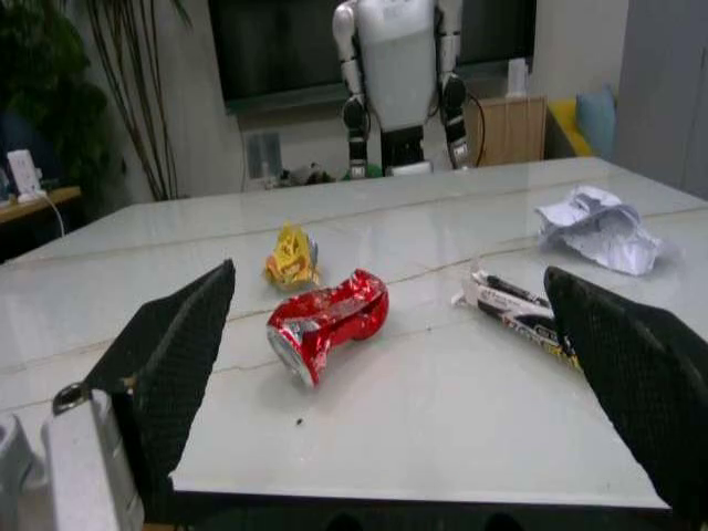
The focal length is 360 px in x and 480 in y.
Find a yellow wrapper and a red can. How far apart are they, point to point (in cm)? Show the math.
Yellow wrapper: pixel (292, 258), depth ≈ 48.9 cm
Red can: pixel (328, 321), depth ≈ 31.4 cm
Difference across the image ≈ 7.5 cm
Depth difference = 48.9 - 31.4 = 17.5 cm
Straight-line distance = sqrt(difference across the image^2 + depth difference^2) = sqrt(7.5^2 + 17.5^2) = 19.0 cm
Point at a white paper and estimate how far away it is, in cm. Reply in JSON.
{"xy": [597, 227], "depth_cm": 43.0}
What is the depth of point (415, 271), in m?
0.474
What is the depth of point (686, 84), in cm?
115.7
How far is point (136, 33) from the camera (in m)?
2.350
